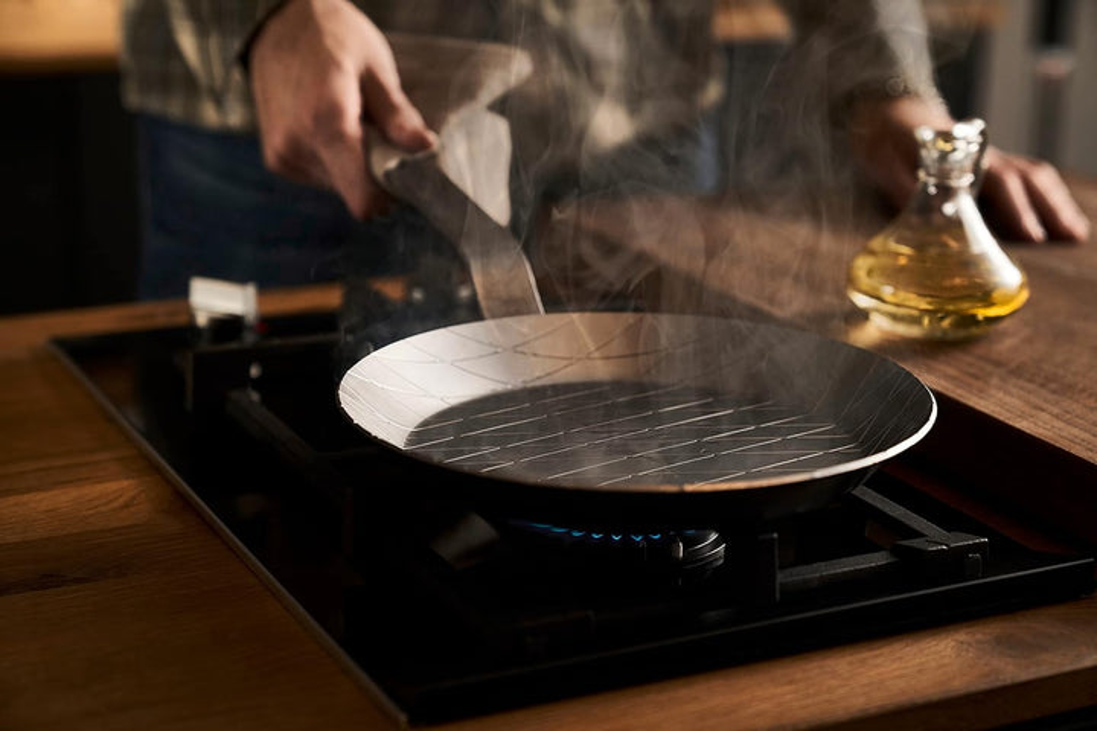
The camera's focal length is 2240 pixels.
the pan rim end-to-end length (inches) = 10.1
the glass oil bottle camera distance (inches) = 51.9
the glass oil bottle width estimate (inches) = 3.6
the gas burner at 626,547 estimated length (inches) = 3.9
